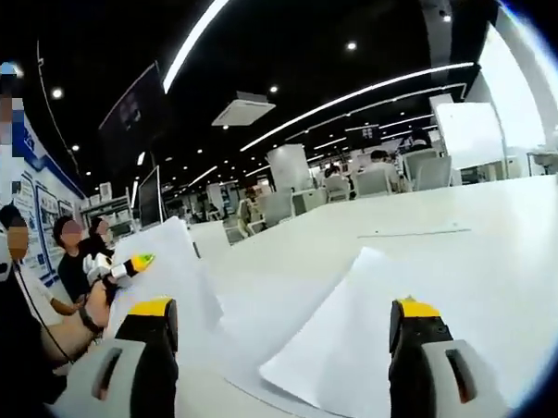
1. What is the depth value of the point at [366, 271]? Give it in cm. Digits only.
27.6
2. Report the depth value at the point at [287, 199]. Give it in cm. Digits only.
253.5
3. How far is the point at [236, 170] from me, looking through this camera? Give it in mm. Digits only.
5381
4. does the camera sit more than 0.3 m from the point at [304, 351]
No.
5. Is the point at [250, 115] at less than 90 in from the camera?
No.
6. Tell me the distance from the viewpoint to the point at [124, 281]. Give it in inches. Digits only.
10.9
